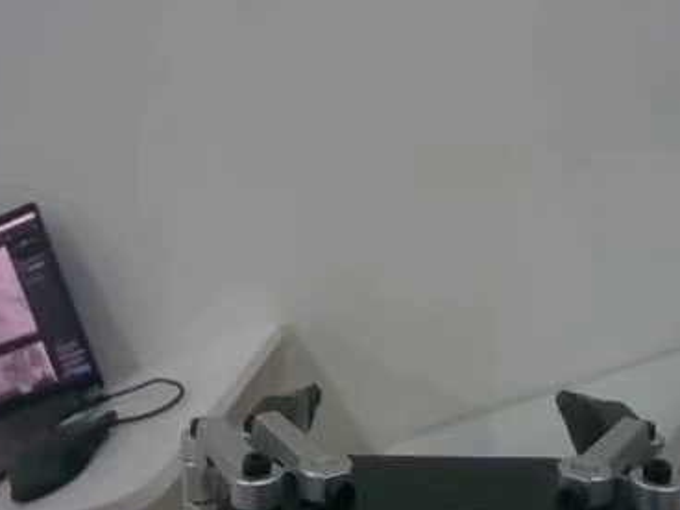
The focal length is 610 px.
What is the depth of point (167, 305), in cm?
78.4
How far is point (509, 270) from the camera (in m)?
0.726
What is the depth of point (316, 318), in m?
0.767
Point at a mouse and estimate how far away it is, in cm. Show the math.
Position in the image: (50, 462)
Opposite edges: (11, 489), (116, 419)
Size in the image = √((116 − 11)² + (489 − 419)²) = 126 px
Real size ≈ 11.0 cm
Distance = focal length × real size ÷ size in the image = 610 × 11.0 ÷ 126 = 53.3 cm
